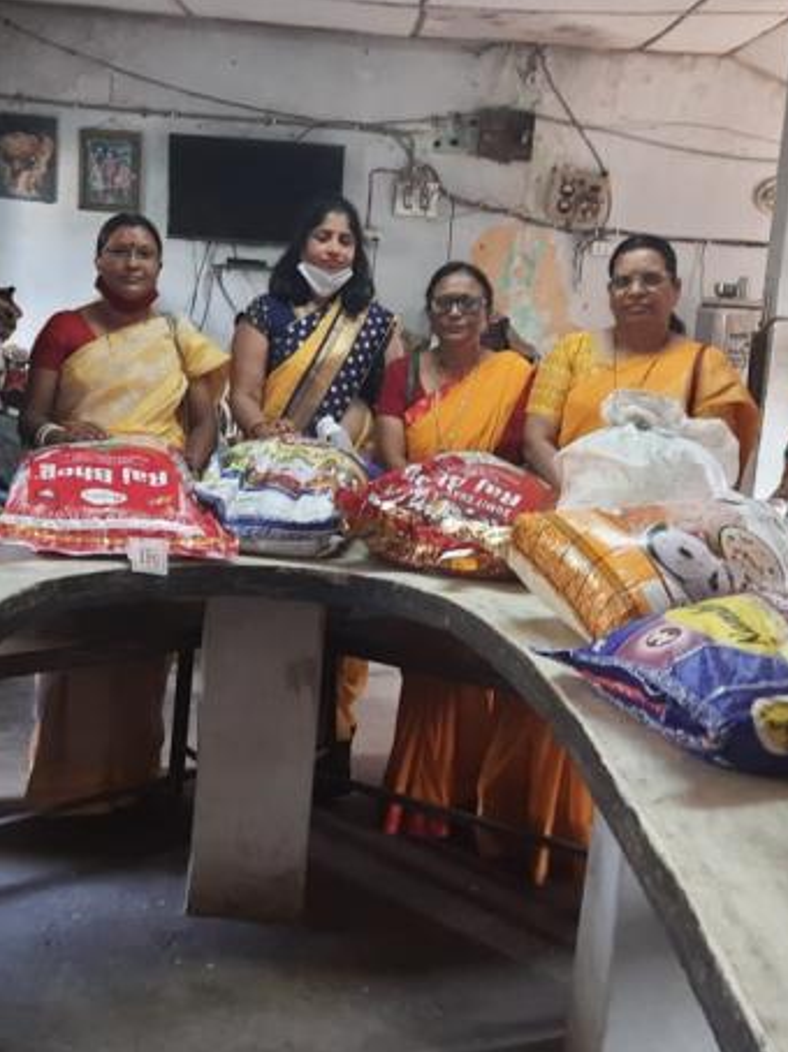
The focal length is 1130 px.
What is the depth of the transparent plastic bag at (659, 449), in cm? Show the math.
Opposite edges: (557, 453), (740, 452)
Real size: about 31.5 cm
Size in the image = sqrt((740 - 557)^2 + (453 - 452)^2) = 183 px
Distance = focal length * real size / size in the image = 1130 * 31.5 / 183 = 194.5 cm
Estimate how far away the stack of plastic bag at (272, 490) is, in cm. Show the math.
Opposite edges: (195, 490), (367, 490)
Real size: about 32.9 cm
Size in the image = 367 - 195 = 172 px
Distance = focal length * real size / size in the image = 1130 * 32.9 / 172 = 216.1 cm
